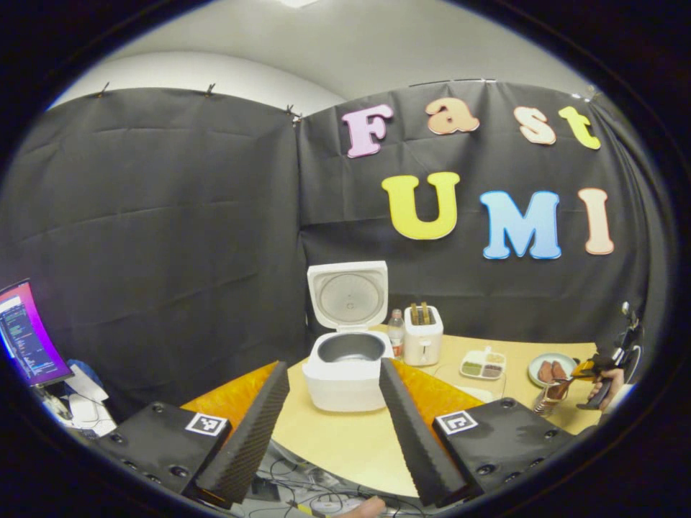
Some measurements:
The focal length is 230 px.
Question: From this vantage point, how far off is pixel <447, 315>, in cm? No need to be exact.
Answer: About 101 cm

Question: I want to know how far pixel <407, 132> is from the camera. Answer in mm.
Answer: About 966 mm

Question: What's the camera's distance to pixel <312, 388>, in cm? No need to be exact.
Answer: About 51 cm

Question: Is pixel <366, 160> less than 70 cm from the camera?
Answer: No

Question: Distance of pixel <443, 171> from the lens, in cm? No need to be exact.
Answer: About 91 cm

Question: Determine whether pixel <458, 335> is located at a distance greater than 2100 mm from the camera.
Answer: No

